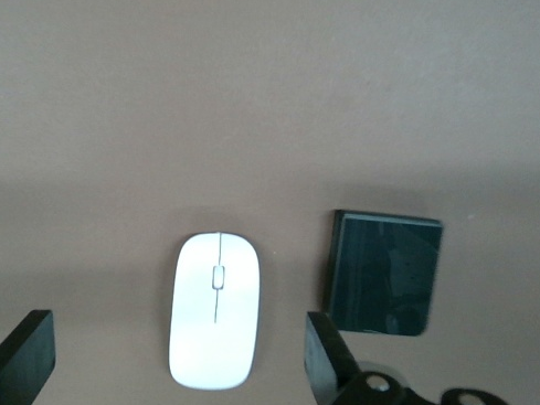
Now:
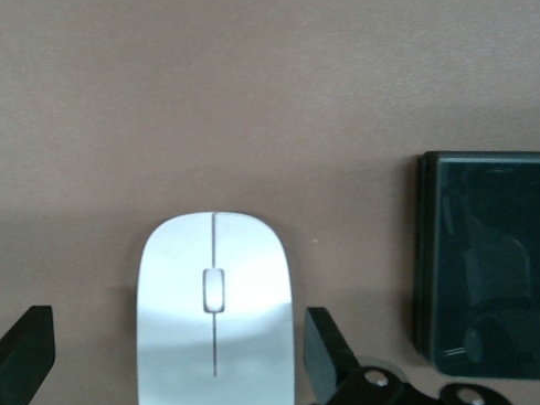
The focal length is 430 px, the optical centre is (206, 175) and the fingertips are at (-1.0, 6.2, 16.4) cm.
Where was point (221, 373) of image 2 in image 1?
[218, 321]
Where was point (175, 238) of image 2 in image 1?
[198, 246]
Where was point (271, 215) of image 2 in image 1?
[251, 236]
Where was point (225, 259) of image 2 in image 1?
[226, 261]
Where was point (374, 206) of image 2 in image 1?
[308, 235]
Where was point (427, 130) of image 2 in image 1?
[341, 196]
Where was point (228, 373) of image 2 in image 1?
[222, 322]
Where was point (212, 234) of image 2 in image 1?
[219, 246]
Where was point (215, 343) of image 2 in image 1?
[217, 305]
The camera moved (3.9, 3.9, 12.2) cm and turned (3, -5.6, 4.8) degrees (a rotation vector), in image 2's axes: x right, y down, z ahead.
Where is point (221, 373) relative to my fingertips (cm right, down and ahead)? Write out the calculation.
Match in image 1: (218, 321)
Lens distortion: small
Corrected for the turn = (218, 321) rotated by (-3, 5.6, -4.8) degrees = (274, 345)
Parallax in x = 274 − 221 = 53 px
Pixels from centre = 274 − 206 = 68 px
Depth = (focal length × move right − pixels from centre × move ahead) / parallax = (430 × 3.9 − 68 × 12.2) / 53 = (1677 − 829.6) / 53 = 847.4 / 53 = 16.0 cm
Right of the camera = (x − centre x) × depth / focal length = (221 − 206) × 16.0 / 430 = 0.6 cm
Down from the camera = (y − centre y) × depth / focal length = (373 − 175) × 16.0 / 430 = 7.4 cm
Offset = (right, down, depth) − fingertips = (0.6, 7.4, 16.0) − (-1.0, 6.2, 16.4) = (1.6, 1.2, -0.4) cm
Would closing now pinch that exact spot? maybe
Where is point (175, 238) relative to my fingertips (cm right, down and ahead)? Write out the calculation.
Match in image 1: (198, 246)
Lens distortion: small
Corrected for the turn = (198, 246) rotated by (-3, 5.6, -4.8) degrees = (247, 268)
Parallax in x = 247 − 175 = 72 px
Pixels from centre = 247 − 206 = 41 px
Depth = (focal length × move right − pixels from centre × move ahead) / parallax = (430 × 3.9 − 41 × 12.2) / 72 = (1677 − 500.2) / 72 = 1176.8 / 72 = 16.3 cm
Right of the camera = (x − centre x) × depth / focal length = (175 − 206) × 16.3 / 430 = -1.2 cm
Down from the camera = (y − centre y) × depth / focal length = (238 − 175) × 16.3 / 430 = 2.4 cm
Offset = (right, down, depth) − fingertips = (-1.2, 2.4, 16.3) − (-1.0, 6.2, 16.4) = (-0.2, -3.8, -0.1) cm
Would closing now pinch that exact spot? no
